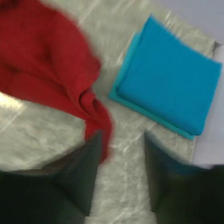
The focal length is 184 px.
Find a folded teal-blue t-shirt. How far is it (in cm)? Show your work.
Location: (171, 80)
Edge pixels: (126, 54), (212, 100)
Span in pixels = sqrt((212 - 126)**2 + (100 - 54)**2) = 98 px
Actual span ~ 23.9 cm
Depth = focal length * actual span / span in pixels = 184 * 23.9 / 98 = 44.9 cm
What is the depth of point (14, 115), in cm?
33.7
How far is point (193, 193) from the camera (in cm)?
4.2
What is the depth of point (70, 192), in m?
0.071
